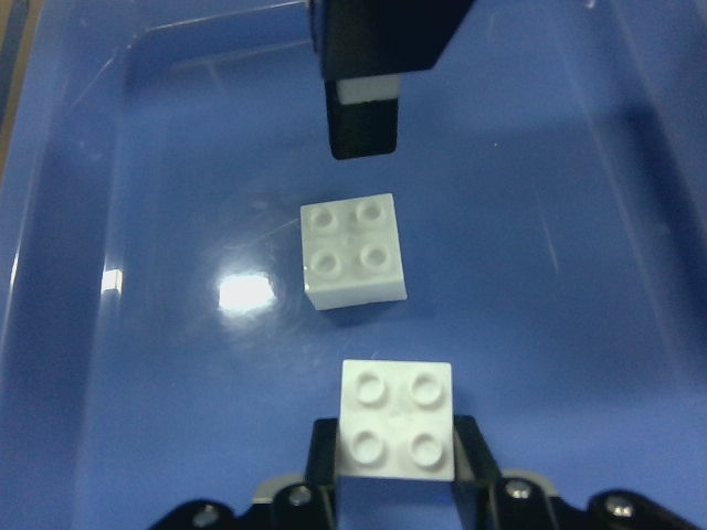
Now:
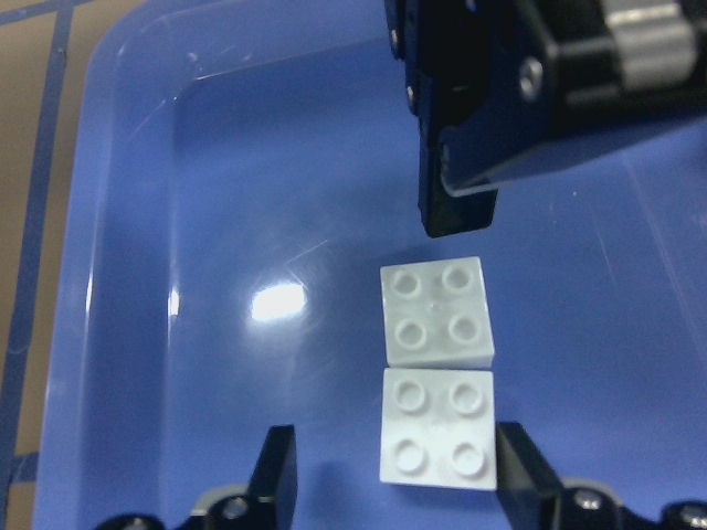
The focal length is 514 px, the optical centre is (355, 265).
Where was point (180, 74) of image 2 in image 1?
[134, 25]
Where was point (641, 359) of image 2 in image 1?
[542, 296]
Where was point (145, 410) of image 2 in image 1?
[78, 333]
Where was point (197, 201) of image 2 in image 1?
[142, 145]
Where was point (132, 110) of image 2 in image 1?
[82, 55]
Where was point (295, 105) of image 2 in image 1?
[243, 58]
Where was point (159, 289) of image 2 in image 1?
[100, 225]
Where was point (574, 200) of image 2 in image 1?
[495, 152]
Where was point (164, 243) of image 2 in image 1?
[108, 182]
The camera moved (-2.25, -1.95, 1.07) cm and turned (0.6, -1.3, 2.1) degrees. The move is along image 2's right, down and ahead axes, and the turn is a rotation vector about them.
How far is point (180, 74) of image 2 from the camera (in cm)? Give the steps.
In image 1: (134, 25)
Lens distortion: small
Corrected for the turn = (134, 25) rotated by (-0.6, 1.3, -2.1) degrees = (140, 42)
Parallax in x = 140 - 180 = -40 px
Pixels from centre = 140 - 355 = -215 px
Depth = (focal length × move right - pixels from centre × move ahead) / parallax = (514 × (-2.25) - (-215) × 1.07) / (-40) = (-1156.5 - (-230.05)) / (-40) = -926.45 / (-40) = 23.2 cm
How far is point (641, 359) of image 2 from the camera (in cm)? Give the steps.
In image 1: (542, 296)
Lens distortion: small
Corrected for the turn = (542, 296) rotated by (-0.6, 1.3, -2.1) degrees = (557, 295)
Parallax in x = 557 - 641 = -84 px
Pixels from centre = 557 - 355 = 202 px
Depth = (focal length × move right - pixels from centre × move ahead) / parallax = (514 × (-2.25) - 202 × 1.07) / (-84) = (-1156.5 - 216.14) / (-84) = -1372.64 / (-84) = 16.3 cm
